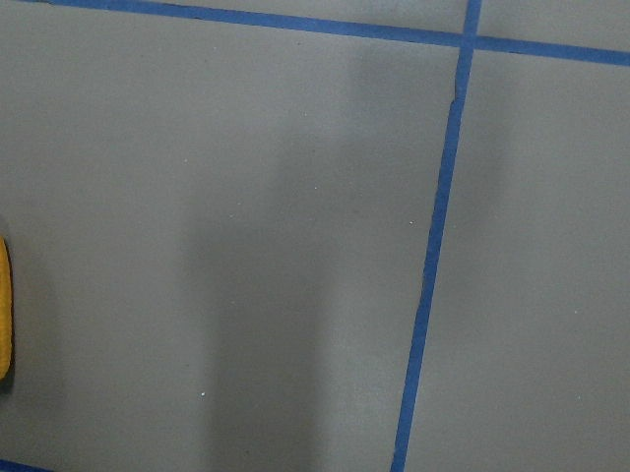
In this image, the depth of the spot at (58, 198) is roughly 376 millimetres.
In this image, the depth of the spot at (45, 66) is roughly 373 millimetres.
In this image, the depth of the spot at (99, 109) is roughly 370 millimetres.
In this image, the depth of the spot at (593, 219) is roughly 334 millimetres.
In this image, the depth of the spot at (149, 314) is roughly 371 millimetres.
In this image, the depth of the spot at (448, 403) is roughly 349 millimetres.
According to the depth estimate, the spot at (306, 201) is 355 millimetres from the camera.
